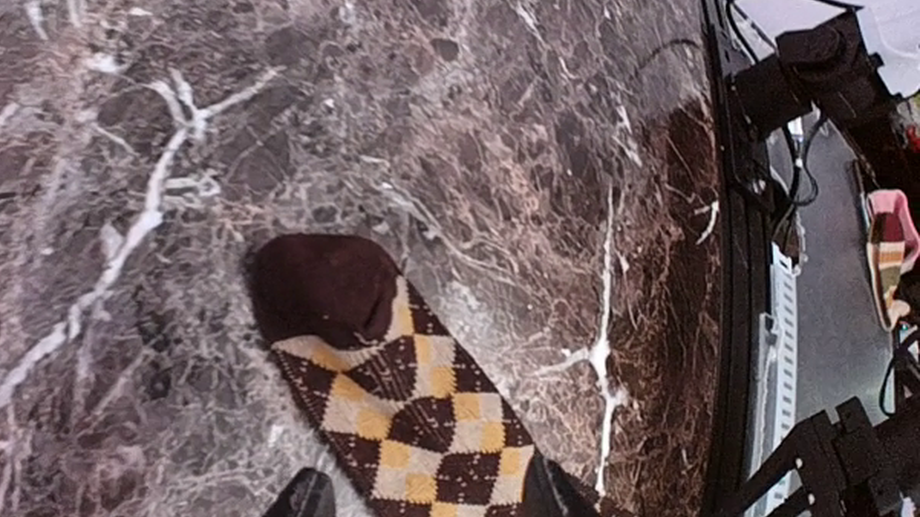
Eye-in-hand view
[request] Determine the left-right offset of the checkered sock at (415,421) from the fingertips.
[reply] Probably 0.3 cm left.
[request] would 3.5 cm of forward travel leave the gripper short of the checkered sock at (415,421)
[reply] yes
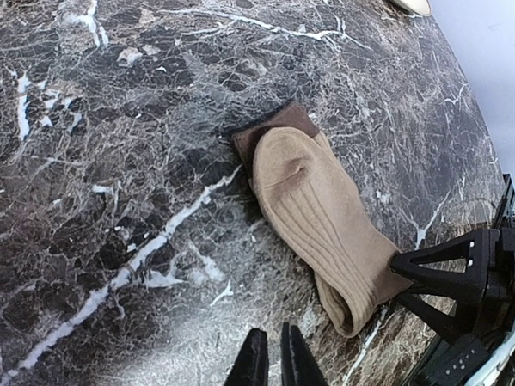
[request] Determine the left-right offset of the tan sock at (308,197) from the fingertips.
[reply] Probably 2.3 cm right.
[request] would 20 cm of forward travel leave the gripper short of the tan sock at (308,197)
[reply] no
